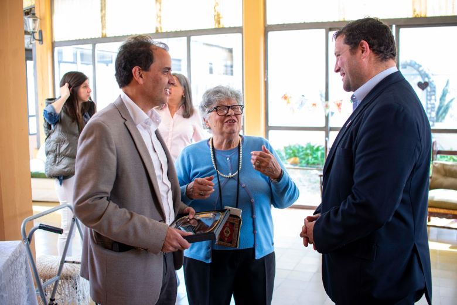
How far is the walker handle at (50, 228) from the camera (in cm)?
249.5
